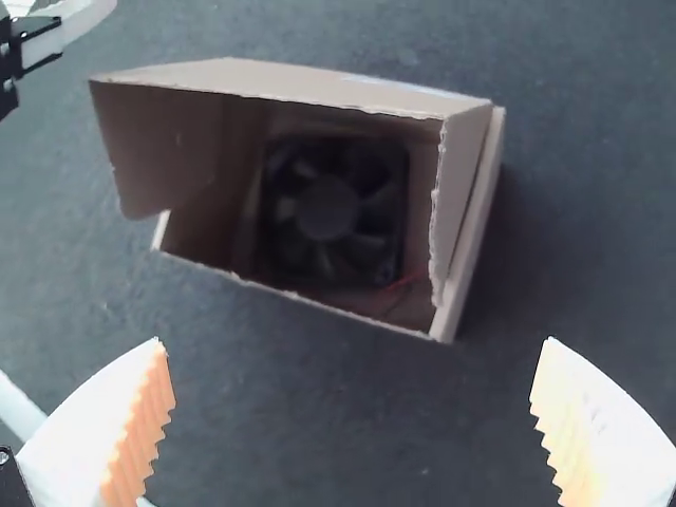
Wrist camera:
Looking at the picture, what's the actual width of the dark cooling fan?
3.8 in

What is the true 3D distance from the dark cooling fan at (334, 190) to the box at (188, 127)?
4.2 in

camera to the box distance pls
12.5 in

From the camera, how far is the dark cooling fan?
14.9 in

